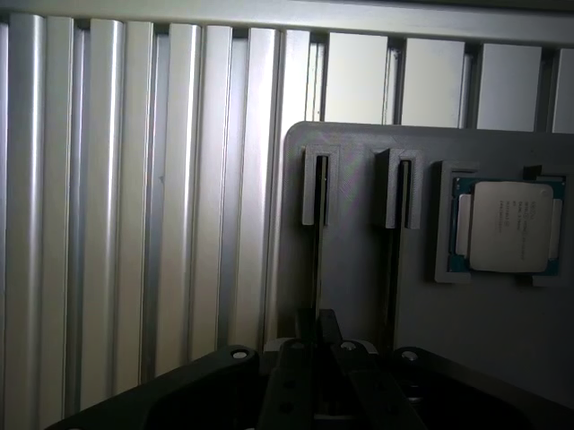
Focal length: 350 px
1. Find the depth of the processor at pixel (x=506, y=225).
16.2 cm.
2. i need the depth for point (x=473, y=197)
16.1 cm.
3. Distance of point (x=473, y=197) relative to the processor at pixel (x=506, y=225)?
2.1 cm.
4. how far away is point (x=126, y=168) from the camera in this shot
18.2 cm.
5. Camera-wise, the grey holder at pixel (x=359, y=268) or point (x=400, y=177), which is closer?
Point (x=400, y=177).
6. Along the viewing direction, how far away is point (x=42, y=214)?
18.3 cm.
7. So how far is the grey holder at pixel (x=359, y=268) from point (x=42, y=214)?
16.6 cm.
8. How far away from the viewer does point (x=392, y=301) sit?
16.9 cm.
